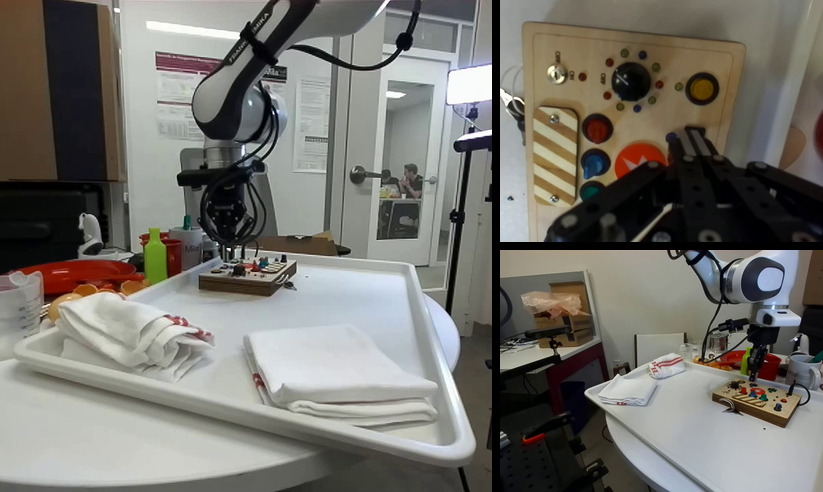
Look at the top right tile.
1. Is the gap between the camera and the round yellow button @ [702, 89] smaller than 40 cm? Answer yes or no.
Yes
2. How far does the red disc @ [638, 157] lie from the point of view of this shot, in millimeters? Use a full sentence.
The camera sees the red disc @ [638, 157] at a depth of 185 mm.
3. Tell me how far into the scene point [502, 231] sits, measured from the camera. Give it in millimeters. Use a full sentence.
From where the picture was taken, point [502, 231] is about 239 mm away.
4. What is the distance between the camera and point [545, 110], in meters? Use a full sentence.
The range from the camera to point [545, 110] is 0.169 m.
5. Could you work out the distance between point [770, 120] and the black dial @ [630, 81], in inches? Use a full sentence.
The vector from point [770, 120] to the black dial @ [630, 81] has a length of 4.3 in.
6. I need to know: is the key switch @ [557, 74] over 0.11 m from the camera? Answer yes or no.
Yes
